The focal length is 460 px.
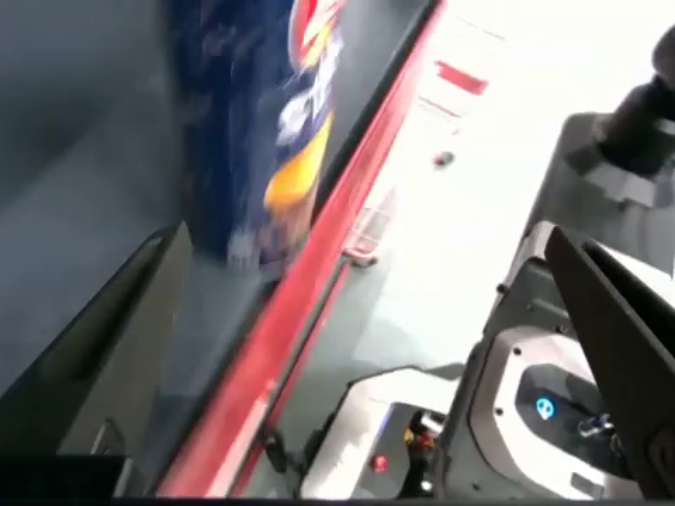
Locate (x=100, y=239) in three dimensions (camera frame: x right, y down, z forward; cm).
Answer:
(-12.6, -0.7, 24.3)

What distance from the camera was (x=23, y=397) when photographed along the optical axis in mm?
72

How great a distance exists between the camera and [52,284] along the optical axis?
22.7 cm

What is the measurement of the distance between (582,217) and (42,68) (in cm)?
50.2

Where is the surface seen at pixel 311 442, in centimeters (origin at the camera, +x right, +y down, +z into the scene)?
(-5.8, 42.0, 100.8)

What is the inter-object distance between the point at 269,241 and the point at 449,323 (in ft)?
4.061

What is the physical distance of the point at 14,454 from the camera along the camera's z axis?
0.208 ft

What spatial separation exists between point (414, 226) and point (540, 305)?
1058 mm

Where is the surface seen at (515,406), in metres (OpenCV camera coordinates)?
(0.150, 0.131, 0.386)

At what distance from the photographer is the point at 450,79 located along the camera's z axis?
0.759 metres

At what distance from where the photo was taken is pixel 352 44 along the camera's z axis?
35.6 cm

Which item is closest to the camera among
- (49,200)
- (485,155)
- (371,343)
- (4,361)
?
(4,361)

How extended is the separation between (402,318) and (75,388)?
1.309 metres

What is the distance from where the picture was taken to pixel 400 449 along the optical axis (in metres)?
0.983

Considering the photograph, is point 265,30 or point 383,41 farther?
point 383,41

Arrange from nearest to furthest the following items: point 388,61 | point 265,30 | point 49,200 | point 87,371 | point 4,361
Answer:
1. point 87,371
2. point 265,30
3. point 4,361
4. point 49,200
5. point 388,61

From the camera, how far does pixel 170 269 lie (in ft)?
0.363

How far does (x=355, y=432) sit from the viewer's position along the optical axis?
962 mm

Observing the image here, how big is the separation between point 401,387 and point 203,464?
0.883 meters

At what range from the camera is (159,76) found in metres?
0.302

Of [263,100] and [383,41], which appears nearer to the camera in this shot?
[263,100]

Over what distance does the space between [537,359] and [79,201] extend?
1.241 ft

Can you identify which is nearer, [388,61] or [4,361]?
[4,361]
